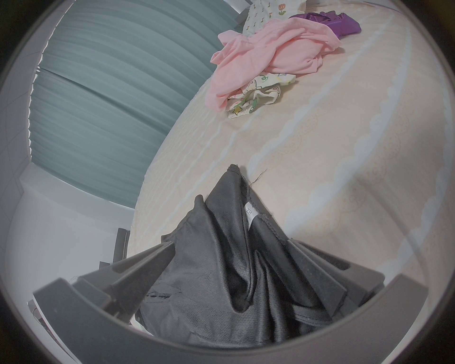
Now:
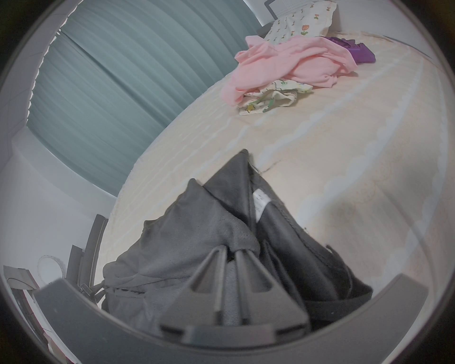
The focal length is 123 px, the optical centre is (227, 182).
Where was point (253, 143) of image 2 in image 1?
[242, 153]
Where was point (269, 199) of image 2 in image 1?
[257, 213]
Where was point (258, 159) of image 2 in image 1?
[247, 170]
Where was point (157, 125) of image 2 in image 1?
[159, 134]
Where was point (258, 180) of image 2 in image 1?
[248, 193]
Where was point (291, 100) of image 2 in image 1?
[274, 97]
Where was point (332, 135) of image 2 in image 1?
[318, 133]
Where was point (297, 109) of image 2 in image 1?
[282, 105]
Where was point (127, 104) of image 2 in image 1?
[125, 120]
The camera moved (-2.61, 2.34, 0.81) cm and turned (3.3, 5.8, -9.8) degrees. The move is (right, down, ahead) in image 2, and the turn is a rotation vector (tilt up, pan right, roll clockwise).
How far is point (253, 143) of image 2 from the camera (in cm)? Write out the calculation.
Same point in image 1: (242, 153)
Lens distortion: small
Without the rotation = (242, 153) rotated by (-3.3, -5.8, 9.8) degrees = (233, 162)
Shift in x = 233 − 253 = -20 px
Pixels from centre = 233 − 227 = 6 px
Depth = (focal length × move right − pixels from centre × move ahead) / shift = (123 × (-2.61) − 6 × 0.81) / (-20) = (-321.03 − 4.86) / (-20) = -325.89 / (-20) = 16.3 cm
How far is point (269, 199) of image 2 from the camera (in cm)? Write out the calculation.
Same point in image 1: (257, 213)
Lens distortion: small
Without the rotation = (257, 213) rotated by (-3.3, -5.8, 9.8) degrees = (238, 224)
Shift in x = 238 − 269 = -31 px
Pixels from centre = 238 − 227 = 11 px
Depth = (focal length × move right − pixels from centre × move ahead) / shift = (123 × (-2.61) − 11 × 0.81) / (-31) = (-321.03 − 8.91) / (-31) = -329.94 / (-31) = 10.6 cm
